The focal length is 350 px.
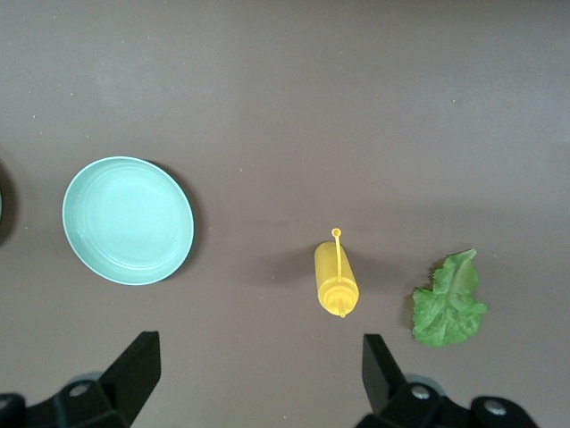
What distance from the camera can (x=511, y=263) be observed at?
20.77 inches

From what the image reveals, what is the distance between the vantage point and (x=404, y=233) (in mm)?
525

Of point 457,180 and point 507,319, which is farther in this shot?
point 507,319

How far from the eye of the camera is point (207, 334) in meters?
0.580

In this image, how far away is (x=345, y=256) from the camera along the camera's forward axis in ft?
1.589

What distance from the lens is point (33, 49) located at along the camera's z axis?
0.487 m

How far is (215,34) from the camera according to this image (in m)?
0.470

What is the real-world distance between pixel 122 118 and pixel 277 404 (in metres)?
0.536

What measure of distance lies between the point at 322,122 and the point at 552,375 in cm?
56.7

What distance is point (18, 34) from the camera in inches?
19.00

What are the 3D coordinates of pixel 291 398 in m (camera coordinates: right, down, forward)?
(0.012, 0.323, 0.602)

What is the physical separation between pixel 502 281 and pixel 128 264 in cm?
59.2

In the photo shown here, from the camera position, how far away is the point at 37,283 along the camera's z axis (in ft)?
1.882

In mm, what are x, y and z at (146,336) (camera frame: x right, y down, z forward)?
(-58, 51, 144)

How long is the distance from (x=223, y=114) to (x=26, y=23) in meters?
0.297

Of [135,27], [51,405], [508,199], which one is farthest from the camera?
[508,199]

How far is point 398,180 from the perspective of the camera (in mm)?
506

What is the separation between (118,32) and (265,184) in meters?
0.292

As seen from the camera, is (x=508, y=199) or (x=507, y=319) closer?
(x=508, y=199)

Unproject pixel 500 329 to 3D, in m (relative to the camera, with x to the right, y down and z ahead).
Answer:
(0.352, 0.188, 0.555)

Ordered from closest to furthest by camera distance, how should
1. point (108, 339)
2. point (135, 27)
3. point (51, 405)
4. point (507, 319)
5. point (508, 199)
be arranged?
point (51, 405) < point (135, 27) < point (508, 199) < point (507, 319) < point (108, 339)

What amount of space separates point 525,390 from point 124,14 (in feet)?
2.811

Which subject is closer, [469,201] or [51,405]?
[51,405]
